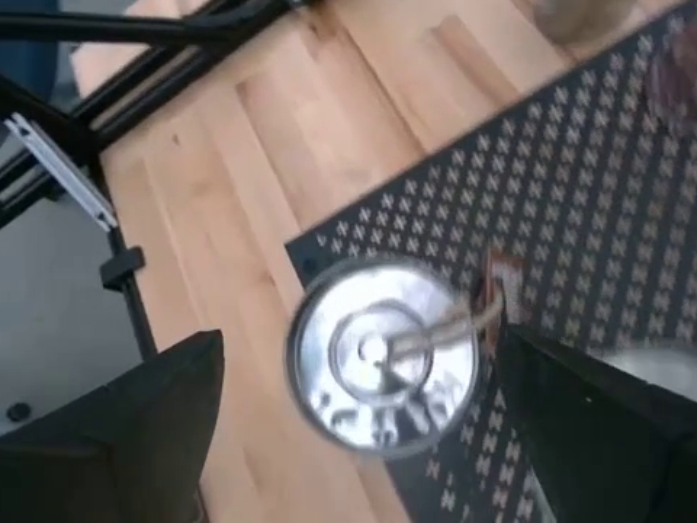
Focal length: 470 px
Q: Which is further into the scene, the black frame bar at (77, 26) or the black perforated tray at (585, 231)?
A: black frame bar
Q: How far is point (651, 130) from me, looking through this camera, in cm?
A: 25.4
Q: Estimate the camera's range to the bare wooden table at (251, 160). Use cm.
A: 49.8
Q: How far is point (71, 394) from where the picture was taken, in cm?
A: 154.0
